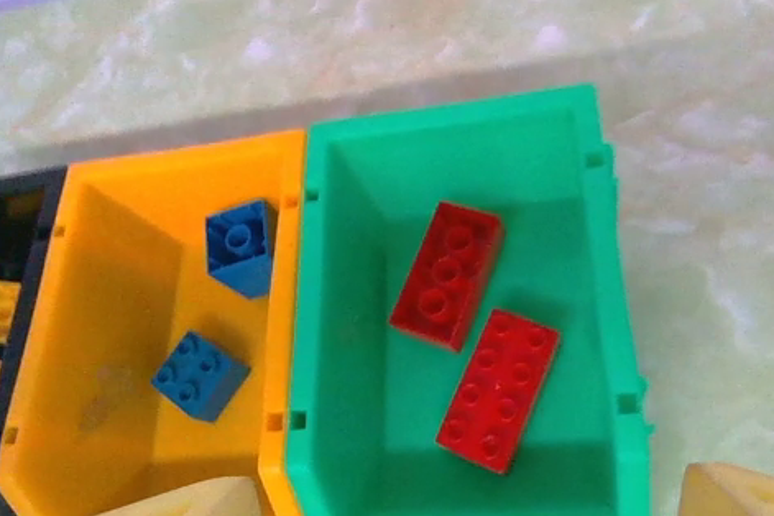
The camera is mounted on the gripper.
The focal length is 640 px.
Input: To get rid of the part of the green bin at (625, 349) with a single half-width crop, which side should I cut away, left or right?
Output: right
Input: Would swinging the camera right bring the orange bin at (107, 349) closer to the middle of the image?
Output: no
